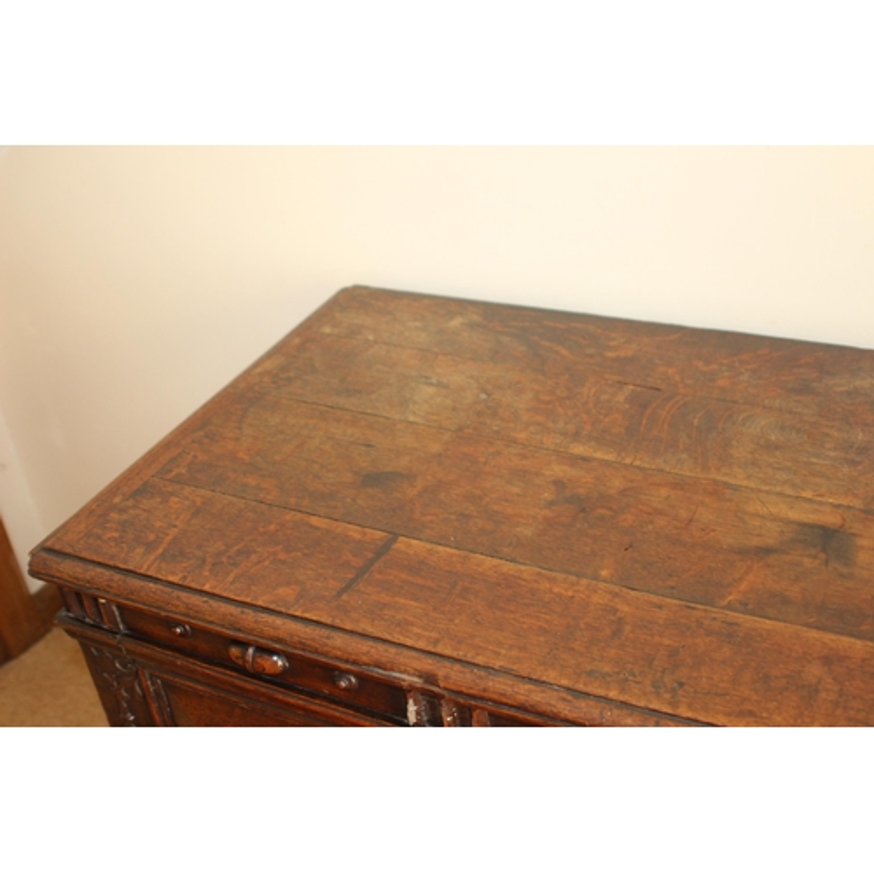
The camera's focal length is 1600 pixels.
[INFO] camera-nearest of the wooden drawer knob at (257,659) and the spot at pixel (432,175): the wooden drawer knob at (257,659)
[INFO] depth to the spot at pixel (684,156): 184 cm
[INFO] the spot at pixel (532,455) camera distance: 169 cm
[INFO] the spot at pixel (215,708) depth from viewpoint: 169 cm
